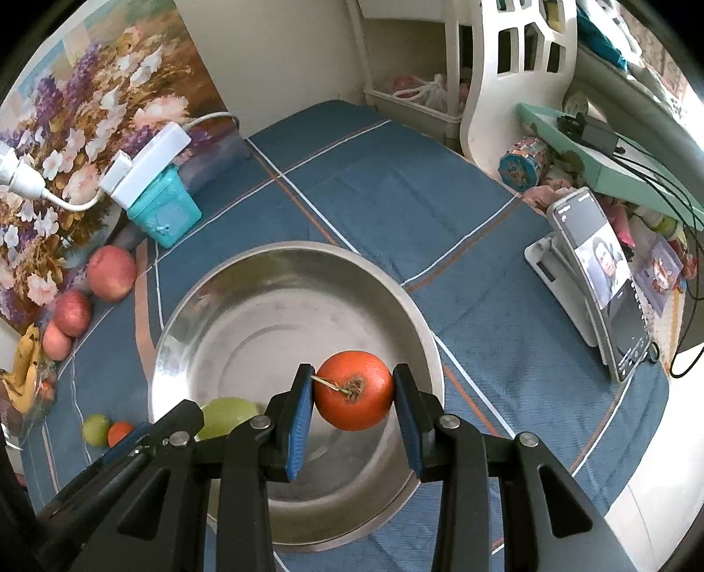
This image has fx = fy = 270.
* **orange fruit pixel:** (354, 396)
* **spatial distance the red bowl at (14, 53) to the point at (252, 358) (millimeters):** red bowl not visible
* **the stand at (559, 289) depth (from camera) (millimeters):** 189
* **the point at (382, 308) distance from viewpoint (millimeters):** 192
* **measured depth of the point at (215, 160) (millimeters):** 323
